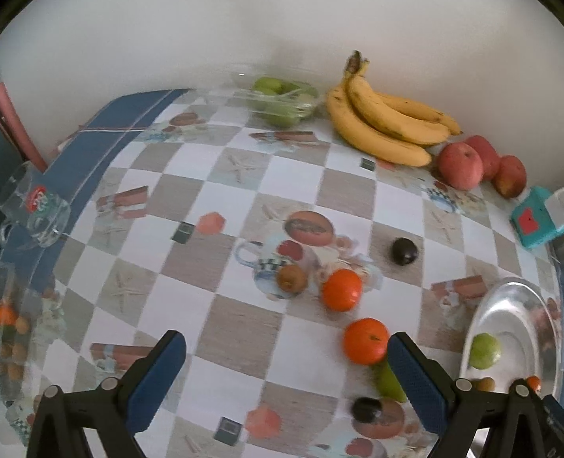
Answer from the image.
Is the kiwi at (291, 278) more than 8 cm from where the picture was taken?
Yes.
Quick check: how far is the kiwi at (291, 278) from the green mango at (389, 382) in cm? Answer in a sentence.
The distance is about 12.1 cm.
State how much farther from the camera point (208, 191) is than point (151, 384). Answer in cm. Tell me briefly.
About 21.0 cm further away.
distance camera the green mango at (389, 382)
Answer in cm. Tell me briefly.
Estimated at 15.0 cm.
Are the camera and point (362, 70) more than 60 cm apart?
No.
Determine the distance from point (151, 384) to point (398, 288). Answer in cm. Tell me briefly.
22.5 cm or so.
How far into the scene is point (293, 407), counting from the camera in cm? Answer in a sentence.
I'd say 16.2 cm.
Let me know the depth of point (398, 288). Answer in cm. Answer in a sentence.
I'd say 21.8 cm.
